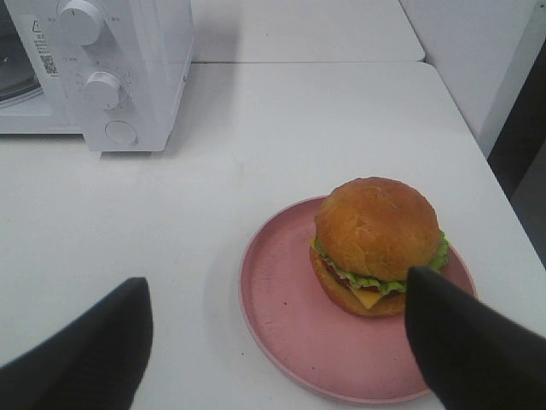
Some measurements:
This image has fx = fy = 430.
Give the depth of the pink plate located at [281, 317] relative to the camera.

approx. 38.3 cm

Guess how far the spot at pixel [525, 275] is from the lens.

approx. 42.0 cm

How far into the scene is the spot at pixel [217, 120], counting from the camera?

approx. 58.9 cm

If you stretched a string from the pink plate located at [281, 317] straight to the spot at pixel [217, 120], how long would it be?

approx. 30.7 cm

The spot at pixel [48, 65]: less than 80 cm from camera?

yes

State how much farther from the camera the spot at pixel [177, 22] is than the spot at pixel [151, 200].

approx. 7.6 cm

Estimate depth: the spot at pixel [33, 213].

approx. 47.3 cm

